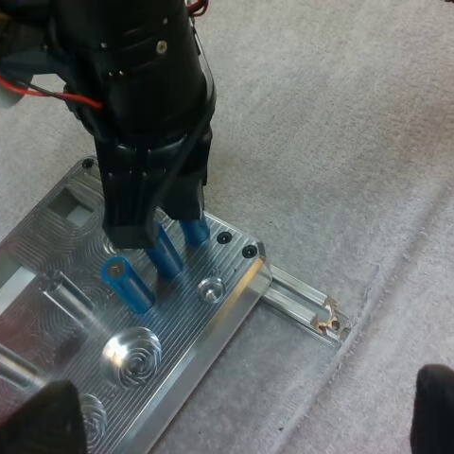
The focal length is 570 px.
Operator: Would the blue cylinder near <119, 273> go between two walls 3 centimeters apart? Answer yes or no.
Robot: Yes.
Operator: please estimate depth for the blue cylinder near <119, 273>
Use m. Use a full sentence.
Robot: The depth of the blue cylinder near <119, 273> is 0.346 meters.
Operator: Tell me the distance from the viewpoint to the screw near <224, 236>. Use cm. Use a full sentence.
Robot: From where the picture was taken, the screw near <224, 236> is about 39.8 centimeters away.
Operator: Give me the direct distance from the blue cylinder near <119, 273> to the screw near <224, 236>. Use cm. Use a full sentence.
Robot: A string stretched from the blue cylinder near <119, 273> to the screw near <224, 236> would measure 8.5 centimeters.
